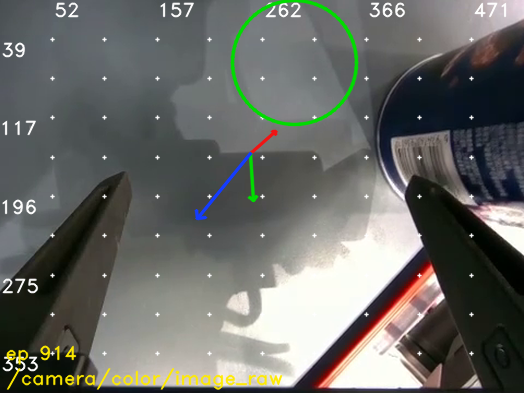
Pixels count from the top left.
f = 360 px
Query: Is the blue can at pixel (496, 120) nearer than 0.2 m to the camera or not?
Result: Yep
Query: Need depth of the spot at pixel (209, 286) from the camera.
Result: About 0.149 m
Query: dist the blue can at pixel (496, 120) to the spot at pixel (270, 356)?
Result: About 0.122 m
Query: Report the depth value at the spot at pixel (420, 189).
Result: About 0.118 m
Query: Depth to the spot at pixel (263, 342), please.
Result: About 0.155 m
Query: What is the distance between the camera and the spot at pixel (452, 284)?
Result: About 0.101 m
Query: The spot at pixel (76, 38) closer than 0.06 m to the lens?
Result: Nope
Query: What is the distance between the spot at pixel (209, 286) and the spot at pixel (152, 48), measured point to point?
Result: About 0.099 m
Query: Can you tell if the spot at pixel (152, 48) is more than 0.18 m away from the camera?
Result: Nope
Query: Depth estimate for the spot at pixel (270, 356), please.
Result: About 0.155 m
